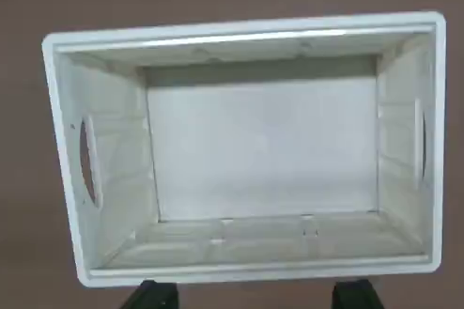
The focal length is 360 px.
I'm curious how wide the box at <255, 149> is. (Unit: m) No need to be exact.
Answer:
0.28 m
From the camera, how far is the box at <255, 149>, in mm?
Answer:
583 mm
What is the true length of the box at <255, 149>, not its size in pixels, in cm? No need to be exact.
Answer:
41 cm
